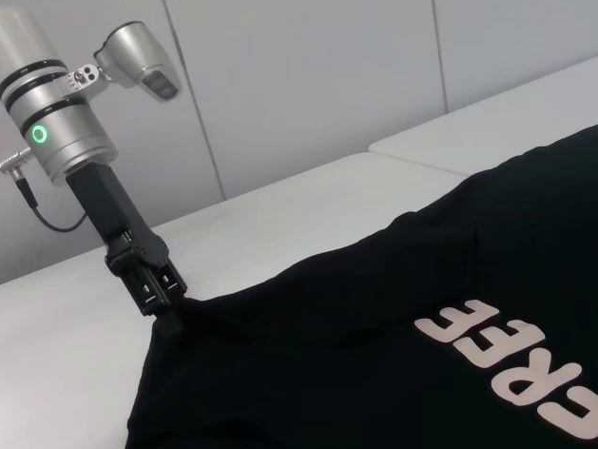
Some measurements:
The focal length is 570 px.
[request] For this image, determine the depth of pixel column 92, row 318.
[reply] 56.7 centimeters
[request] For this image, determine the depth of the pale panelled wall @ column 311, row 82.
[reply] 87.2 centimeters
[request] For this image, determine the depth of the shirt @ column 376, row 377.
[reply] 37.2 centimeters
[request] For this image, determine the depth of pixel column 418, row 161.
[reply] 76.7 centimeters
